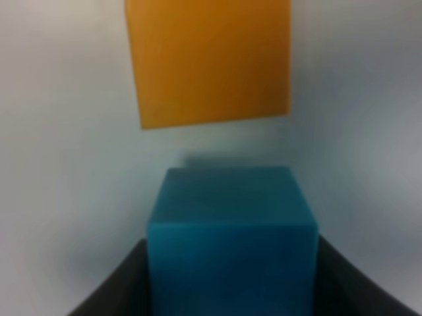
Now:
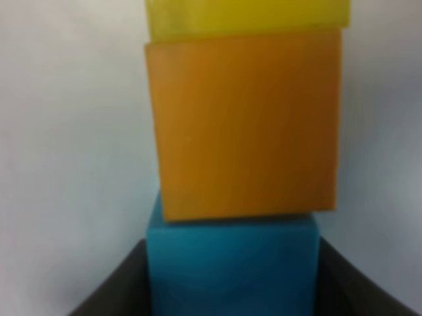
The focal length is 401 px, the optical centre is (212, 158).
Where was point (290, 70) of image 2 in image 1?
out of view
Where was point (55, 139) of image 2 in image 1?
[32, 67]
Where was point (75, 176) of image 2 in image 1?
[53, 102]
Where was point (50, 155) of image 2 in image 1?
[29, 83]
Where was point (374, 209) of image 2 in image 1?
[326, 127]
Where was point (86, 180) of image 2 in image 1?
[64, 106]
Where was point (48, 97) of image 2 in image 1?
[24, 25]
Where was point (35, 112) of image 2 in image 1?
[13, 41]
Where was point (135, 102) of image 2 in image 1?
[107, 30]
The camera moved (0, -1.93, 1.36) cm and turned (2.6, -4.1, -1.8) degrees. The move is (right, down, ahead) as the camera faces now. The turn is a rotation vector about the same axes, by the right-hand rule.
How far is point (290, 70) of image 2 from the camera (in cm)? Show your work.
Match in image 1: out of view, so can't triangulate
Depth ≈ 8.1 cm
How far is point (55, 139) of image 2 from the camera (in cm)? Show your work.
Match in image 1: (32, 67)
Lens distortion: small
With the camera's turn undone = (32, 67) rotated by (-2.6, 4.1, 1.8) degrees = (69, 83)
Parallax in y = 83 − 139 = -56 px
Pixels from centre = 83 − 158 = -75 px
Depth = (focal length × move down − pixels from centre × move ahead) / parallax = (401 × (-1.93) − (-75) × 1.36) / (-56) = (-773.93 − (-102)) / (-56) = -671.93 / (-56) = 12.0 cm
